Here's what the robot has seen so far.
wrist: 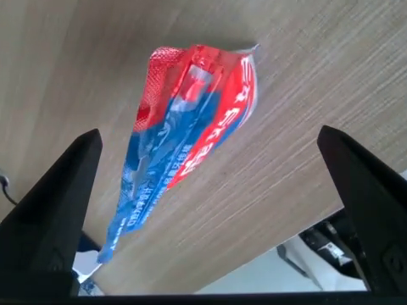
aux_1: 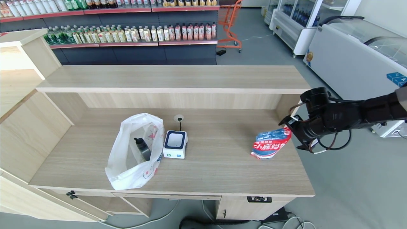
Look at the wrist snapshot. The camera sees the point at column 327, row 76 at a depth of 24 cm.
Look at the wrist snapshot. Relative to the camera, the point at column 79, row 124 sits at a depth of 36 cm.
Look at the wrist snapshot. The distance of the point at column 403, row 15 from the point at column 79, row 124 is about 35 cm.
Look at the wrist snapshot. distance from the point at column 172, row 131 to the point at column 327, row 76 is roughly 17 cm
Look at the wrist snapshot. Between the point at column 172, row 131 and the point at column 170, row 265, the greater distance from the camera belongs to the point at column 170, row 265.
